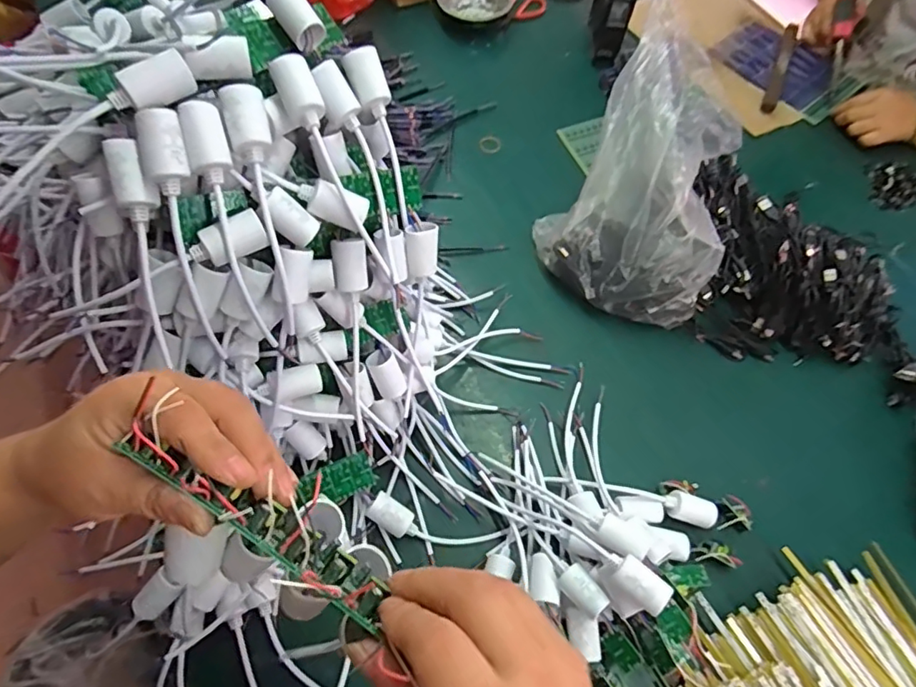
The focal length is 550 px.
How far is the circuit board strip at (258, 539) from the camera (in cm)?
25.1
